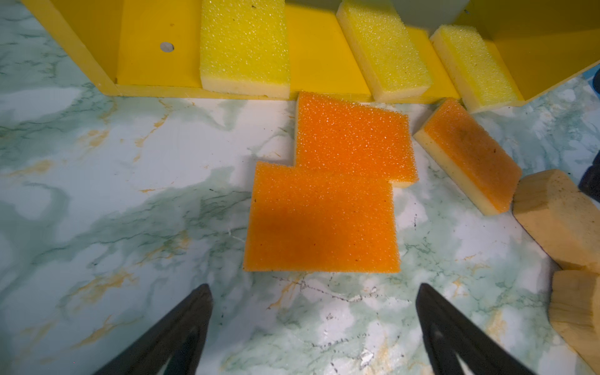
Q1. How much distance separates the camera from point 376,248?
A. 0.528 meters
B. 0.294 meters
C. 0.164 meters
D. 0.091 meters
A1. C

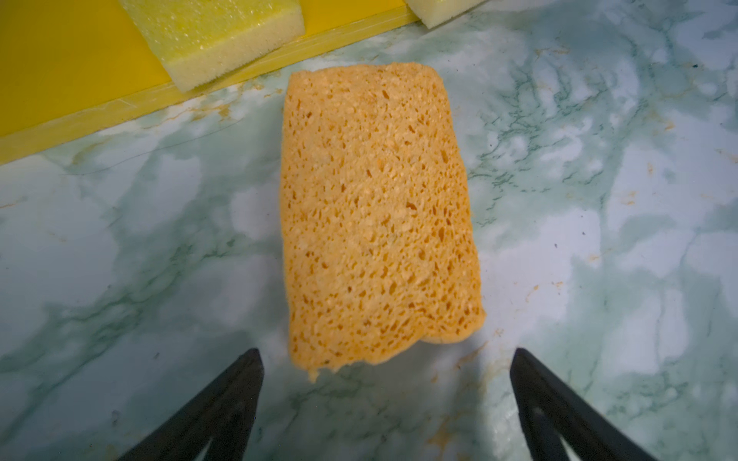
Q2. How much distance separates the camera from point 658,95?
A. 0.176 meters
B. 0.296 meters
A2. A

